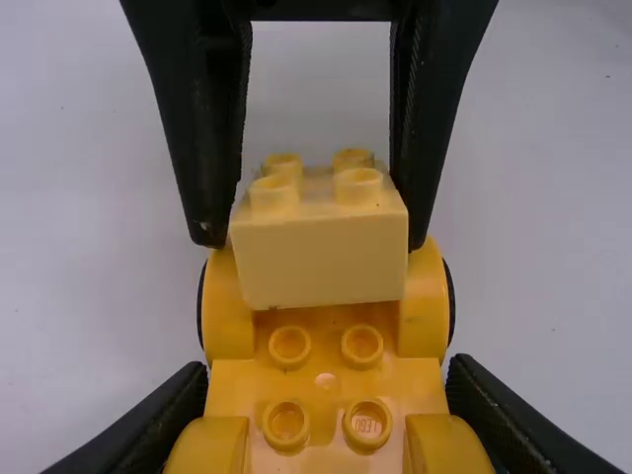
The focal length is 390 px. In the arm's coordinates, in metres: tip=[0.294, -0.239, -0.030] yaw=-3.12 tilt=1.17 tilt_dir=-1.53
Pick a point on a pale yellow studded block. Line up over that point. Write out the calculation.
Pale yellow studded block: at (322, 252)
Spot straight below the gripper: (326, 380)
Error right in the image ≈ 0.000 m
Error up in the image ≈ 0.011 m
Image right, in the arm's axes = (cos(yaw), sin(yaw)) = (cos(-3.12), sin(-3.12)) = (-1.000, -0.022)
Image up, in the arm's axes = (-sin(yaw), cos(yaw)) = (0.022, -1.000)
Move = error right × image right + error up × image up = 0.000 × (-1.000, -0.022) + 0.011 × (0.022, -1.000) = (0.000, -0.011) m
Target = tip + move = (0.294, -0.239) + (0.000, -0.011) = (0.294, -0.250) m
Length of the move = √(0.000² + (-0.011)²) = 0.011 m
Already lined up (within 0.02 m)? 0.011 < 0.02, so yes
